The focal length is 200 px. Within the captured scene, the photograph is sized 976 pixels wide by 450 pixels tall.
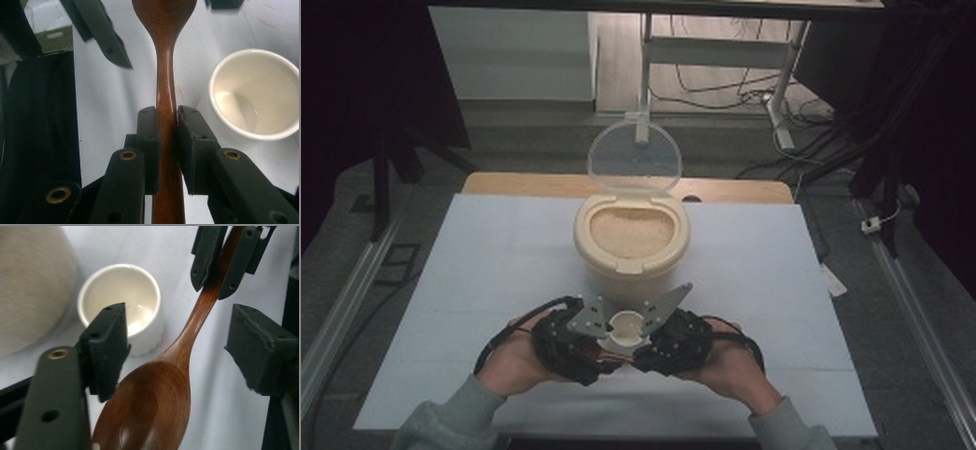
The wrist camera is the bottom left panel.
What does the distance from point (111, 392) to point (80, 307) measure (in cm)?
9.0

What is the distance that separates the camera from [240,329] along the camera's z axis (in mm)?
95

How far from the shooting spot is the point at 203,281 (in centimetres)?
12.6

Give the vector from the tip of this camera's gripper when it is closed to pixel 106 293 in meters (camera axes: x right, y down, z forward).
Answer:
(-0.051, -0.035, 0.075)

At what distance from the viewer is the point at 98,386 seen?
8.4 centimetres

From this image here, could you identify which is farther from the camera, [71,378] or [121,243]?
[121,243]

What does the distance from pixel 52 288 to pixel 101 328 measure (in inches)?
4.91

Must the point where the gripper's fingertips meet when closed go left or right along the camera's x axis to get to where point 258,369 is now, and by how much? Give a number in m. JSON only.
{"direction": "right", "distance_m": 0.032}

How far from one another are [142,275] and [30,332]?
0.376 ft

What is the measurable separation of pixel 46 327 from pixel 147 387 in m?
0.146

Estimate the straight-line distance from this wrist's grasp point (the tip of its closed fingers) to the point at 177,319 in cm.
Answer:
11.3

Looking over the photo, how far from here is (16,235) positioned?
5.47 inches

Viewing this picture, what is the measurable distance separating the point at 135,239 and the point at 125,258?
3.0cm

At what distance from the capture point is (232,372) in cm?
19.4

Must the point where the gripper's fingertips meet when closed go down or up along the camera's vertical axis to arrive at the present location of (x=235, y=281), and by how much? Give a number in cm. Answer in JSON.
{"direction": "up", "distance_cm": 2.9}

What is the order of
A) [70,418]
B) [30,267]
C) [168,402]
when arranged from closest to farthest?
[70,418], [168,402], [30,267]

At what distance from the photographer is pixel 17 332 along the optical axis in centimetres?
18.2

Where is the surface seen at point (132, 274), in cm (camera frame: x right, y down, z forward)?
(-1.4, -5.2, 16.8)

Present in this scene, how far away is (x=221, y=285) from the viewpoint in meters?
0.124

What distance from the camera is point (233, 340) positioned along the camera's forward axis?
0.340 ft

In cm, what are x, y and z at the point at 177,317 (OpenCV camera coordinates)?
(3.0, -2.3, 21.9)

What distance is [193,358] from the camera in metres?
0.203

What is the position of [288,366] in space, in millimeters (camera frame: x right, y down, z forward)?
(51, 11, 70)

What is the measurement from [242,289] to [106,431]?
0.657ft

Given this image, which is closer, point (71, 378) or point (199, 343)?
point (71, 378)

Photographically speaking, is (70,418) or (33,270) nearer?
(70,418)

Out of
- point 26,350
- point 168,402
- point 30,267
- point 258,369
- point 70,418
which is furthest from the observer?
point 26,350
